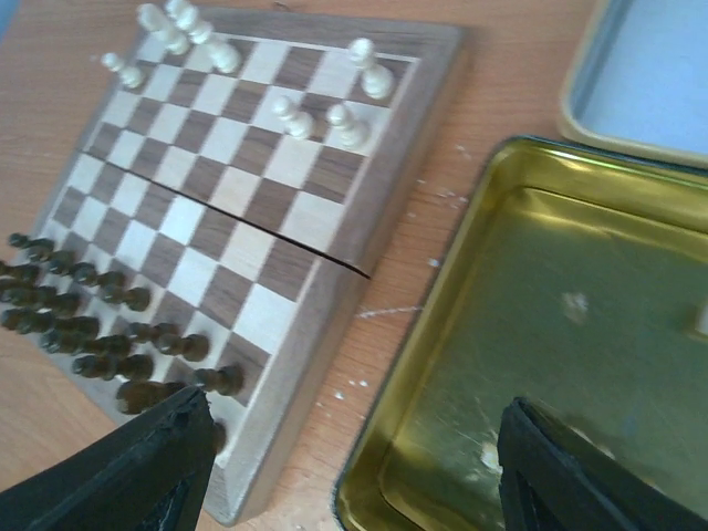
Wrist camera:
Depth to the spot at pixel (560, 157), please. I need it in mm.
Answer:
The spot at pixel (560, 157) sits about 173 mm away.
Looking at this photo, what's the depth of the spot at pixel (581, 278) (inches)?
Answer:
I'd say 7.7 in.
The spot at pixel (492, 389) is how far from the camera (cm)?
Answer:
I'd estimate 19.8 cm.
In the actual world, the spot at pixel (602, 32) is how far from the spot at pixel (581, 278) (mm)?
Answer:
Close to 106 mm.
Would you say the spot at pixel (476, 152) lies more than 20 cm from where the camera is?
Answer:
yes
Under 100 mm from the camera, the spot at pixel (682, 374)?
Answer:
no
